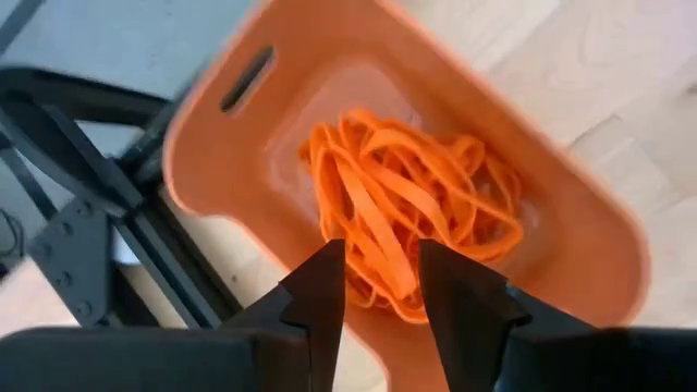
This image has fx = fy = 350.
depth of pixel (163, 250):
18 cm.
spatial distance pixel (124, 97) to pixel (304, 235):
17 cm.
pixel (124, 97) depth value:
24 cm.
